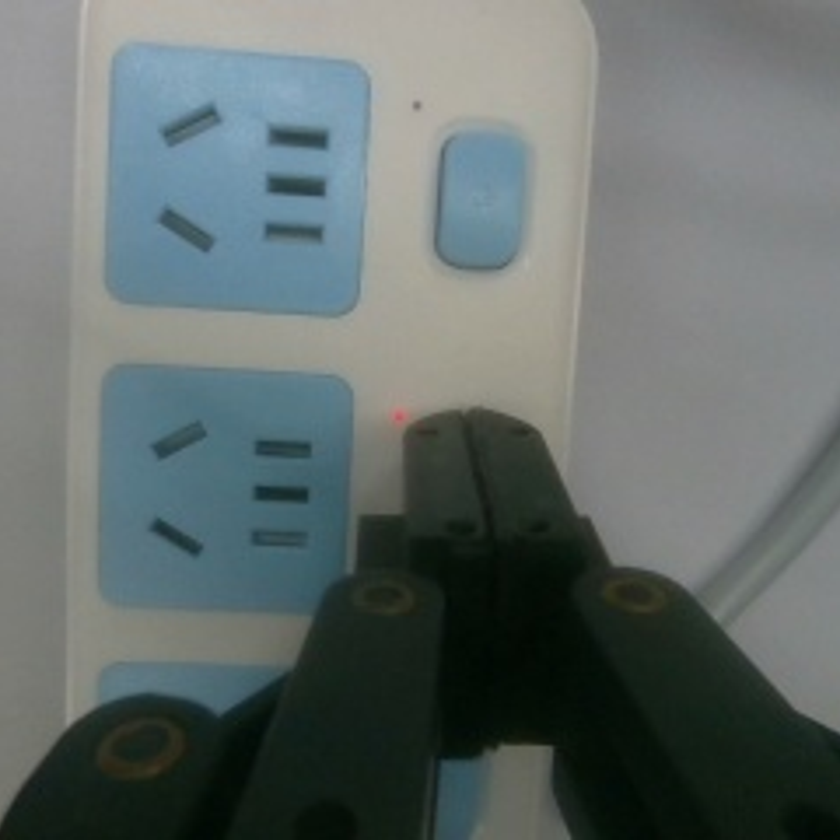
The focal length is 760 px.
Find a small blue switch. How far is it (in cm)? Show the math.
Position in the image: (484, 194)
Endpoints: (481, 127), (481, 267)
Span in pixels = 267 − 127 = 140 px
Physical span ≈ 1.9 cm
Depth = focal length × physical span / span in pixels = 760 × 1.9 / 140 = 10.3 cm
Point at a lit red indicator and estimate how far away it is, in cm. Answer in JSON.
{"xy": [400, 418], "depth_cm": 10.7}
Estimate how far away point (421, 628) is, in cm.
6.7
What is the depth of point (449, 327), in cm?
10.6
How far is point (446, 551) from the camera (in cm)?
7.4
